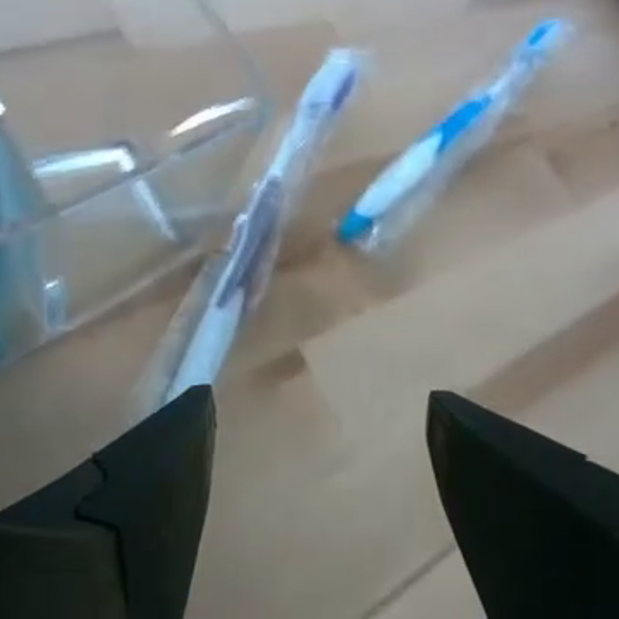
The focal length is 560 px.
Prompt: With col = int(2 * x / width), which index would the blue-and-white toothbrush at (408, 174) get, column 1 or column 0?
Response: column 1

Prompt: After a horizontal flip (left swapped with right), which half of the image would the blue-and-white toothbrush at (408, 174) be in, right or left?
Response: left

